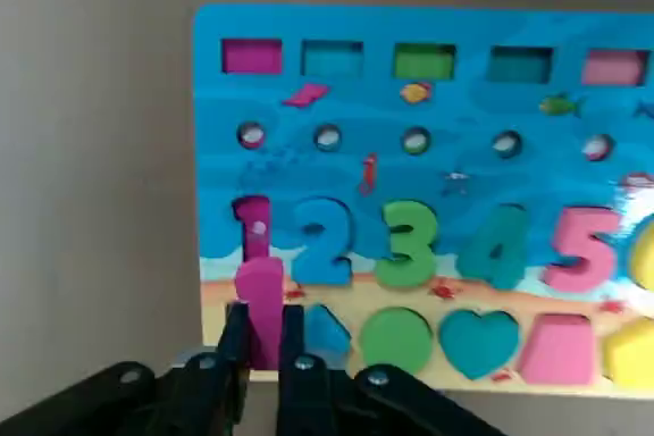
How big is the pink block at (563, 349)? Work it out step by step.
Physical span ≈ 3.2 cm
Edges: (523, 349), (595, 349)
Span in pixels = 595 - 523 = 72 px
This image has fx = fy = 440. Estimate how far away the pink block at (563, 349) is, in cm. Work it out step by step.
Depth = focal length * physical span / span in pixels = 440 * 3.2 / 72 = 19.6 cm
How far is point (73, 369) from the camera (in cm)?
22.9
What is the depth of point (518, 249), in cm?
19.0
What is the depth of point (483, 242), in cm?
19.1
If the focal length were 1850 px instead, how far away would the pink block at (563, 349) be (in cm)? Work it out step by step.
Depth = focal length * physical span / span in pixels = 1850 * 3.2 / 72 = 82.2 cm
